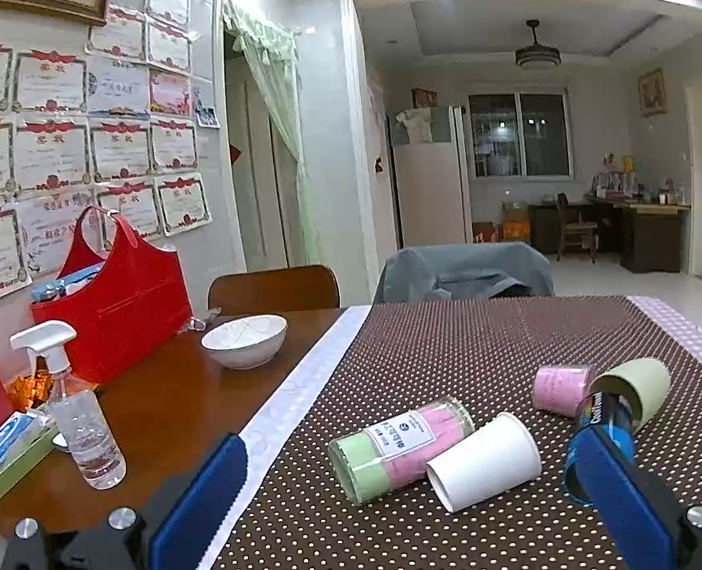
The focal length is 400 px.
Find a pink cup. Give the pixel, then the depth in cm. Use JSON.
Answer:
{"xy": [562, 388], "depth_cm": 38.6}

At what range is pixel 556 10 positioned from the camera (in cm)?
267.3

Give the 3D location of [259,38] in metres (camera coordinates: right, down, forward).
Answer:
(-0.534, -1.323, 1.790)

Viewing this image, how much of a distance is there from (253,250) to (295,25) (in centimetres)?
158.5

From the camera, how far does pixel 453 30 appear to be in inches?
136.36

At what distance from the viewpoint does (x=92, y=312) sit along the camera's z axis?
697mm

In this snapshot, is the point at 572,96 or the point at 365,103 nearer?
the point at 365,103

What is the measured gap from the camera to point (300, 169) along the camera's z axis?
2.384 m

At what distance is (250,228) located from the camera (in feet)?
8.172

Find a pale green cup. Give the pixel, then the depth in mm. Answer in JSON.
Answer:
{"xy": [632, 388], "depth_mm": 313}

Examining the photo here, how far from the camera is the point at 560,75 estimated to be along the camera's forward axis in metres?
4.117

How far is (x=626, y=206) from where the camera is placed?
318.7cm

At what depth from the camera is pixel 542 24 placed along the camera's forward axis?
3.060 metres

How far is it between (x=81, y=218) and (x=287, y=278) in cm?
63.1

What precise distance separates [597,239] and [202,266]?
438.7 centimetres

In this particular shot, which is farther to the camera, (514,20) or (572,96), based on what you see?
(572,96)

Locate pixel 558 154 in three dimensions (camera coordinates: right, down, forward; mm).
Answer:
(2618, -1766, 4441)

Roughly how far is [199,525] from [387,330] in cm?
69.3

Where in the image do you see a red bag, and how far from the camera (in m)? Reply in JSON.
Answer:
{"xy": [114, 308], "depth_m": 0.755}

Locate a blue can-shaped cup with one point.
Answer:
(601,418)

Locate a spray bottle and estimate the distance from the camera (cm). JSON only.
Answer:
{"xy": [79, 411], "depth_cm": 37.8}

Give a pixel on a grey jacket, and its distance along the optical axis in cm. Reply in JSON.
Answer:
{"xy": [465, 273], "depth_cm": 109.0}
